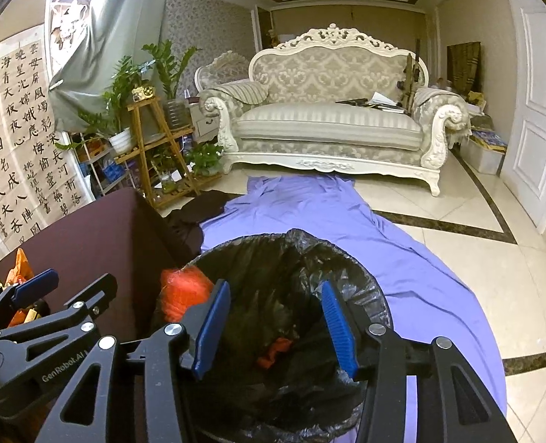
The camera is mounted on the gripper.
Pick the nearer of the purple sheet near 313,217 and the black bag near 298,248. the black bag
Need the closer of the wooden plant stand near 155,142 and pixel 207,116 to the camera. the wooden plant stand near 155,142
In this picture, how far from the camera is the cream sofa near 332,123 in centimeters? 129 cm
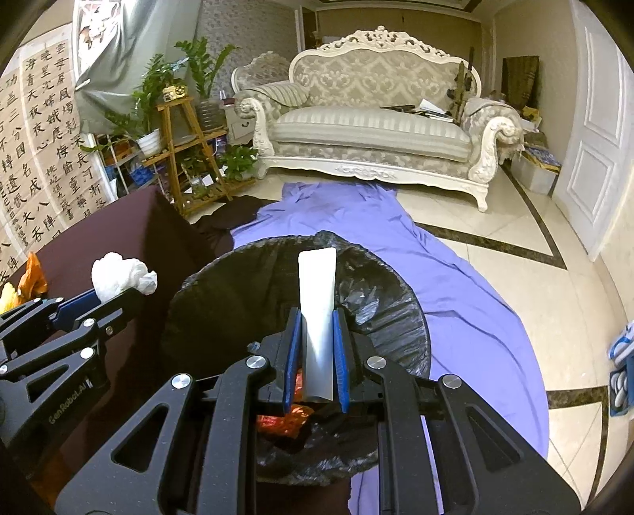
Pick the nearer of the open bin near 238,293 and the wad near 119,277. the wad
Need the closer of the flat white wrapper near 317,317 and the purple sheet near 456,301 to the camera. the flat white wrapper
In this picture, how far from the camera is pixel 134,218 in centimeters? 26 cm
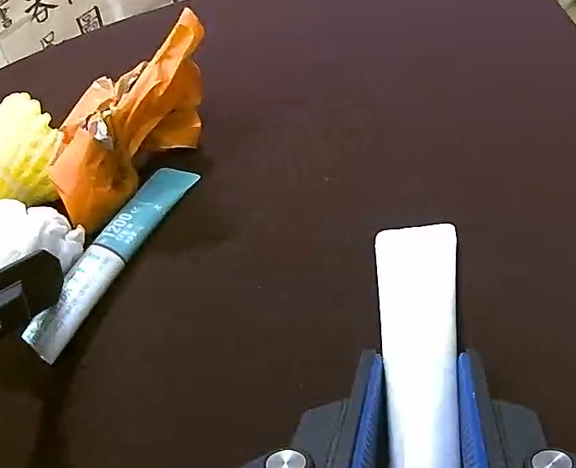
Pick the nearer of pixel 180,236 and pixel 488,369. pixel 488,369
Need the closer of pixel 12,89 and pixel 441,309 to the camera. pixel 441,309
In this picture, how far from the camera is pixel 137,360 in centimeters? 15 cm
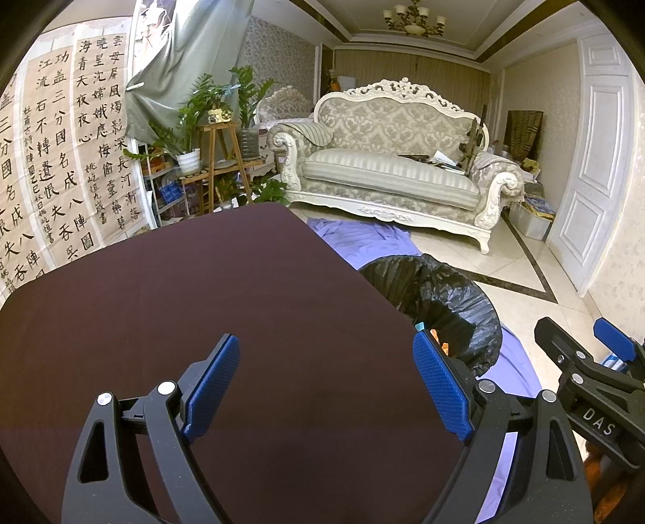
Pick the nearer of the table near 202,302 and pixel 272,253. the table near 202,302
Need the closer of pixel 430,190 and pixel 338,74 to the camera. pixel 430,190
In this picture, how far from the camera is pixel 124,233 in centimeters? 92 cm
